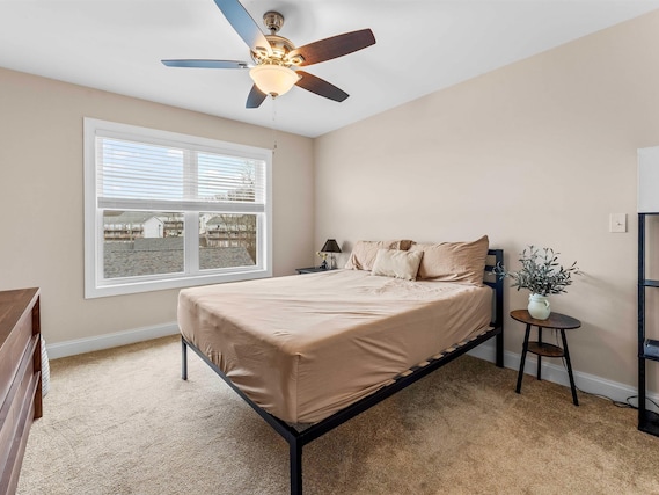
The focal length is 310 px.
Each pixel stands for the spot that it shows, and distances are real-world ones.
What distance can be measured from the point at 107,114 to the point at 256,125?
169cm

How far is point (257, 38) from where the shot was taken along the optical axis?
68.4 inches

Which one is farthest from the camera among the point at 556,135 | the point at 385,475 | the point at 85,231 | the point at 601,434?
the point at 85,231

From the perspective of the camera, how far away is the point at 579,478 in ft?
5.07

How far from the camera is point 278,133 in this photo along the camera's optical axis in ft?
14.3

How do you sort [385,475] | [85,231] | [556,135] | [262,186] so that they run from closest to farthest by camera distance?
[385,475] → [556,135] → [85,231] → [262,186]

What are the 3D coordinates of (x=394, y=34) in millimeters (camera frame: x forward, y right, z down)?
(2254, 465, -1544)

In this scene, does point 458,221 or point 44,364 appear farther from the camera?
point 458,221

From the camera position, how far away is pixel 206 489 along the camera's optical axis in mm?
1433

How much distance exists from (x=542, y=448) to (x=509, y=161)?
2.15 metres

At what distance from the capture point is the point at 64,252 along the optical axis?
290 centimetres

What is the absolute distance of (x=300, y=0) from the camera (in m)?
1.89

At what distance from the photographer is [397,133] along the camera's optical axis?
360 cm

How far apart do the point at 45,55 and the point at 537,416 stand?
14.8ft

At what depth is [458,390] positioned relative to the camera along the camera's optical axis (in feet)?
7.76

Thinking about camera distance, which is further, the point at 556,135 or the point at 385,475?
the point at 556,135

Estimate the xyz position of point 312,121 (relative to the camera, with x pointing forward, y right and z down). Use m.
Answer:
(4.02, -0.24, -1.65)

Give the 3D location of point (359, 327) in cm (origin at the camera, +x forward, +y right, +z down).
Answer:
(154, 15, 40)

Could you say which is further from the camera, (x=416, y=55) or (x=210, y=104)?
(x=210, y=104)

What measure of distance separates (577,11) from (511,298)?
6.91 ft

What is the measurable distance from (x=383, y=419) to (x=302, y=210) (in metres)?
3.30

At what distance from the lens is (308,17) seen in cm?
204

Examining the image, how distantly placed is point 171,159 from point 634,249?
4.27 meters
